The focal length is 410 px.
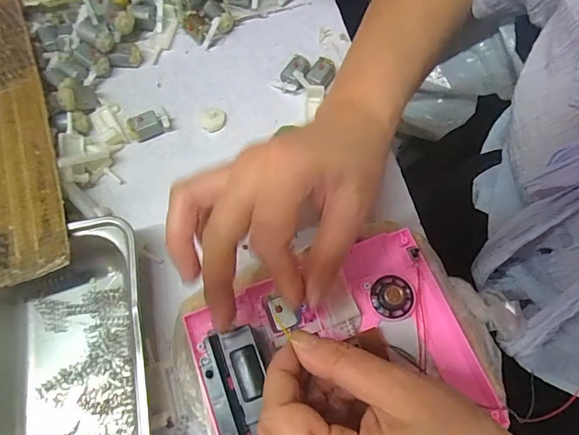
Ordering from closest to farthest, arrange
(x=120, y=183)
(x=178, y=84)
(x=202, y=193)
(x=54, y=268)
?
(x=202, y=193) < (x=54, y=268) < (x=120, y=183) < (x=178, y=84)

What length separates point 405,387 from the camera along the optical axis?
0.601 feet

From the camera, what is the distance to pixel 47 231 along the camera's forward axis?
27.7cm

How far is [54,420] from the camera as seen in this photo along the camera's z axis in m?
0.273

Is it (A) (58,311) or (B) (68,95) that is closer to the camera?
(A) (58,311)

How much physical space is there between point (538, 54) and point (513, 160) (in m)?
0.070

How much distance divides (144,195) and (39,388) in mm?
157

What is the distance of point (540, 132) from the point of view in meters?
0.253

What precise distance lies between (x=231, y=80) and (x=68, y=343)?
0.255 metres

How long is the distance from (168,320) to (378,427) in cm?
18.3

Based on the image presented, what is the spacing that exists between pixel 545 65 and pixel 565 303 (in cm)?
14.4

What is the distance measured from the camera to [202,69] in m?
0.383

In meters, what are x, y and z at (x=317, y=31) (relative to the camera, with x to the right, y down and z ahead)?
(0.027, -0.179, 0.393)

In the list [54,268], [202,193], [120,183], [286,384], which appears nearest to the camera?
[286,384]

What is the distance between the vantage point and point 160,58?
38.3cm

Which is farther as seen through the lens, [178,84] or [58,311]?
[178,84]

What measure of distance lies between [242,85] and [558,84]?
0.810 ft

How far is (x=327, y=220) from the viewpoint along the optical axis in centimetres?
21.6

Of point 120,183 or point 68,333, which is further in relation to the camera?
point 120,183

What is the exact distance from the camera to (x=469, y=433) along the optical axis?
6.80 inches

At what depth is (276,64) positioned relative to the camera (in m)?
0.386

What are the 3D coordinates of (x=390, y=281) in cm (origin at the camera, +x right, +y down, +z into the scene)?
(6.9, 4.3, 27.7)

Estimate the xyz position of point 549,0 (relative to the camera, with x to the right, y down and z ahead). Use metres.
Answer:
(0.166, -0.138, 0.261)
